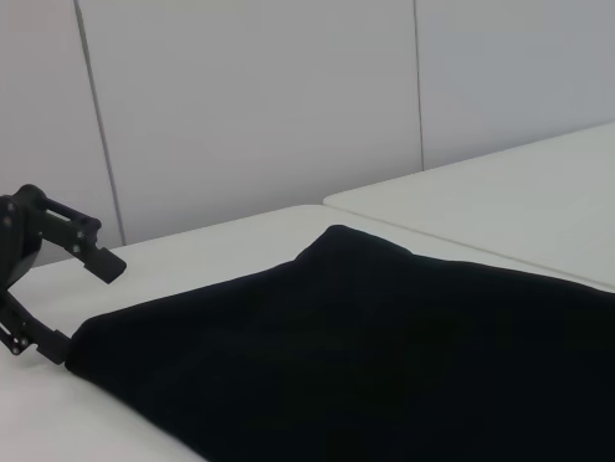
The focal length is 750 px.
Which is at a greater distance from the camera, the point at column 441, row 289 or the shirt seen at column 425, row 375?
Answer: The point at column 441, row 289.
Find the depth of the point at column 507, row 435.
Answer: Approximately 35.4 centimeters.
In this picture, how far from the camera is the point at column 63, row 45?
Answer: Approximately 75.4 centimeters.
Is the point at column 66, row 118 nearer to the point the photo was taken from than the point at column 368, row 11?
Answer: Yes.
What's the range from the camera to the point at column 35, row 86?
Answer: Approximately 75.1 centimeters.
